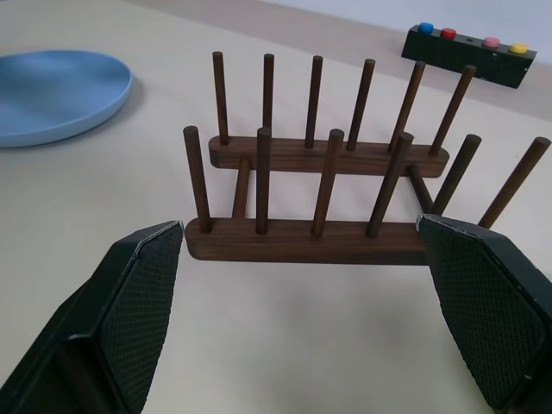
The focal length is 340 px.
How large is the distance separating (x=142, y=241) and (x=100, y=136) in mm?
305

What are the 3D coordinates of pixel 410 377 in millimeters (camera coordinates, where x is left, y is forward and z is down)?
(-74, 178, 92)

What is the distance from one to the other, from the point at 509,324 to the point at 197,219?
198mm

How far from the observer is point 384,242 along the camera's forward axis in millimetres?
230

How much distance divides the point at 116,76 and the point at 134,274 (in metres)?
0.412

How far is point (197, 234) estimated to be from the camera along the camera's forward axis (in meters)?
0.229

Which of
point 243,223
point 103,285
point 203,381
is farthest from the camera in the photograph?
point 243,223

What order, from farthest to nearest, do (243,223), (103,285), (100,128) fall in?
(100,128) → (243,223) → (103,285)

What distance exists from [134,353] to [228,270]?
0.161m

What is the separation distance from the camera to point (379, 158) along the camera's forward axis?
309 mm

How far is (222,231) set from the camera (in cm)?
23.3

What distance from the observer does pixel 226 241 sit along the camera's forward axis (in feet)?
0.746

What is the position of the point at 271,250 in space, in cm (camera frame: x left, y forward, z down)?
(0.0, 22.9, 3.0)

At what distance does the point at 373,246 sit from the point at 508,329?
0.165 metres

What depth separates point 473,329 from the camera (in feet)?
0.248

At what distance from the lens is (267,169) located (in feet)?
0.633

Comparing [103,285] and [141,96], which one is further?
[141,96]

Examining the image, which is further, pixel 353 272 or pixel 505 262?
pixel 353 272

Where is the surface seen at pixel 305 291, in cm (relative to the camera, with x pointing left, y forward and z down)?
(-2.2, 21.9, 5.5)

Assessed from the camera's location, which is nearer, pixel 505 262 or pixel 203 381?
pixel 505 262

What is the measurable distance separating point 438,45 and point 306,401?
21.91 inches

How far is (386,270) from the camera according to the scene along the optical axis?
0.761 feet

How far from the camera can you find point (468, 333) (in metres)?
0.077
